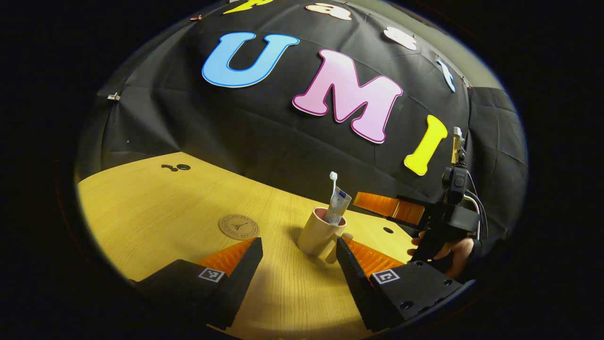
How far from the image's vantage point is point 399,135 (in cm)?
47.4

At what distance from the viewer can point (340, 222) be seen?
0.296 metres

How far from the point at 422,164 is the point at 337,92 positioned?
49.7 cm

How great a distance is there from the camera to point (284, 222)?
0.350 m

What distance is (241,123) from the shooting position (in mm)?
450

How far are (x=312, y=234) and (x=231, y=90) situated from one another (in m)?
0.526

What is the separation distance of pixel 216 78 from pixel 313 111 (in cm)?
36.9

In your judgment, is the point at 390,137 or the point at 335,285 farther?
the point at 390,137

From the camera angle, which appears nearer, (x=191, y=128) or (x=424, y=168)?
(x=191, y=128)

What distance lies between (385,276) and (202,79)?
684 millimetres

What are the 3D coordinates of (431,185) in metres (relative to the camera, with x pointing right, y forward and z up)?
(0.650, 0.553, -0.059)

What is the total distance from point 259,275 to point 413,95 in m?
0.787

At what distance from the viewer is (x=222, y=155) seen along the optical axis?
1.646ft

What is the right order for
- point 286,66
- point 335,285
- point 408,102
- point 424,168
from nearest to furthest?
point 335,285 → point 286,66 → point 408,102 → point 424,168

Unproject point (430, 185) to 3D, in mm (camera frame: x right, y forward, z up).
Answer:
(641, 553, -58)

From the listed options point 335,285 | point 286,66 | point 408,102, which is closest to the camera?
point 335,285

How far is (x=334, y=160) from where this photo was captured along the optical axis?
0.512 meters

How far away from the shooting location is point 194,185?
0.331 metres

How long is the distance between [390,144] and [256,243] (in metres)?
0.558

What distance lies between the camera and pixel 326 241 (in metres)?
0.264

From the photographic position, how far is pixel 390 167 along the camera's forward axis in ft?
1.721

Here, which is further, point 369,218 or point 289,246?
point 369,218

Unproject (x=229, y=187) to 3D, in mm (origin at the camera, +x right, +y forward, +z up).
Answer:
(-216, 411, -43)
